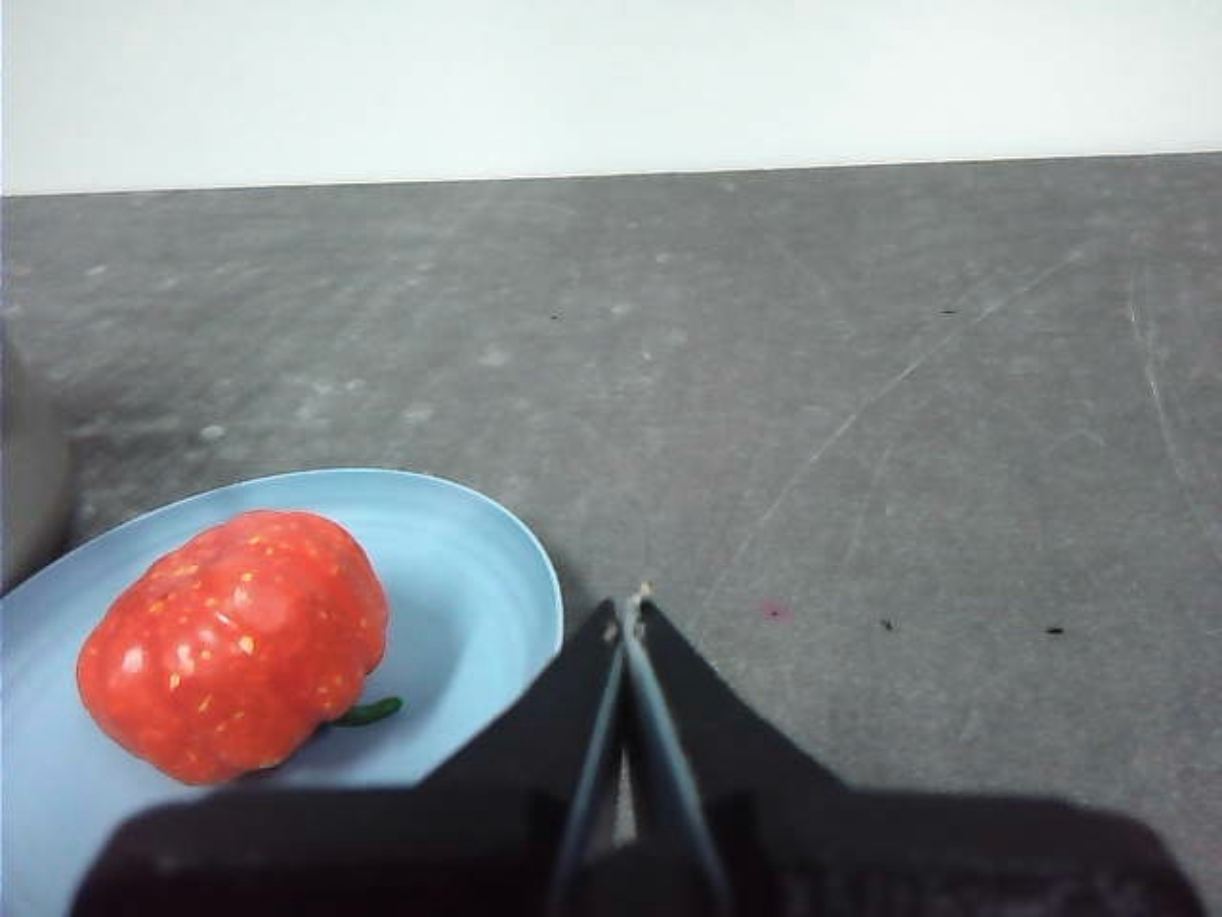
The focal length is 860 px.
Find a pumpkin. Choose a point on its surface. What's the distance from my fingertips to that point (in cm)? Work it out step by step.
Where the fingertips would meet: at (625, 622), depth ≈ 13.4 cm
Pumpkin: at (233, 640), depth ≈ 22.3 cm
Ahead = object depth − fingertip depth = 22.3 − 13.4 = 8.9 cm
Right of the fingertips ≈ -10.1 cm
Down from the fingertips ≈ 2.2 cm
Total distance = √(ahead² + right² + down²) = √(8.9² + (-10.1)² + 2.2²) = 13.6 cm
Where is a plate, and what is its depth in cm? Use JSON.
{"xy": [468, 553], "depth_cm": 32.1}
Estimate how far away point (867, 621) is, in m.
0.290
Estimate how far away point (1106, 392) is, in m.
0.394
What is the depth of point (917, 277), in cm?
51.5
